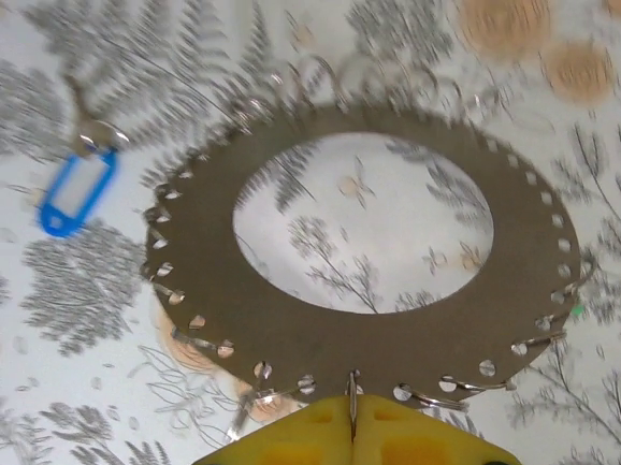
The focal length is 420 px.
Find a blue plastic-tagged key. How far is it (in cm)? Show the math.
Position in the image: (58, 222)
Opposite edges: (48, 233), (99, 154)
Span in the image = sqrt((99 - 48)^2 + (233 - 154)^2) = 94 px
Actual span ≈ 4.4 cm
Distance from the camera = focal length * actual span / span in the image = 420 * 4.4 / 94 = 19.7 cm
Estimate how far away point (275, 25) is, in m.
0.192
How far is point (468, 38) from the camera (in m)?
0.189
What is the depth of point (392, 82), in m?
0.189
